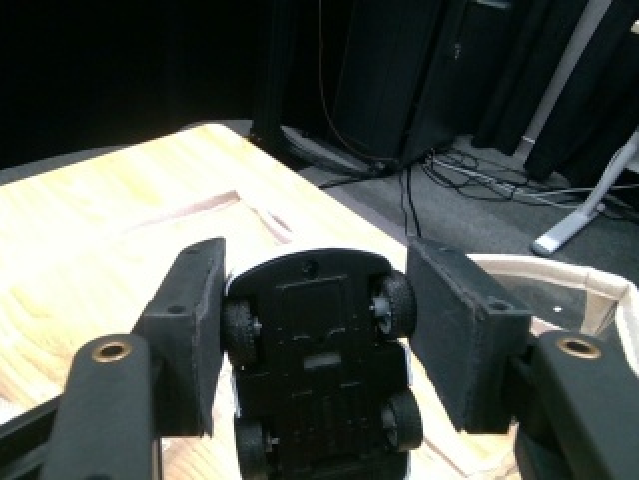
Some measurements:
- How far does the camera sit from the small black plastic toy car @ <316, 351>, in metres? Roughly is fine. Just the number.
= 0.10
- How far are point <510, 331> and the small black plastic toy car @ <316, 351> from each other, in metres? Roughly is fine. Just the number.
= 0.04
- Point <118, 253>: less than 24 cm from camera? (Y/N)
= N
